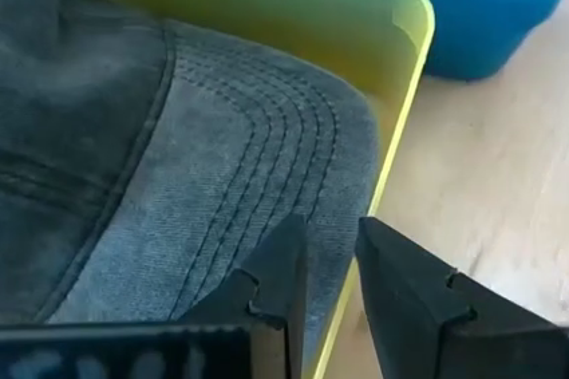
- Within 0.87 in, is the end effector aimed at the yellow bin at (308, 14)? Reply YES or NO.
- NO
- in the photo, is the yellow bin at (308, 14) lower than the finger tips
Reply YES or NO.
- NO
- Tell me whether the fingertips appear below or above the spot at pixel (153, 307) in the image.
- above
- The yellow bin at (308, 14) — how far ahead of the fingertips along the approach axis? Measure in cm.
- about 6.7 cm
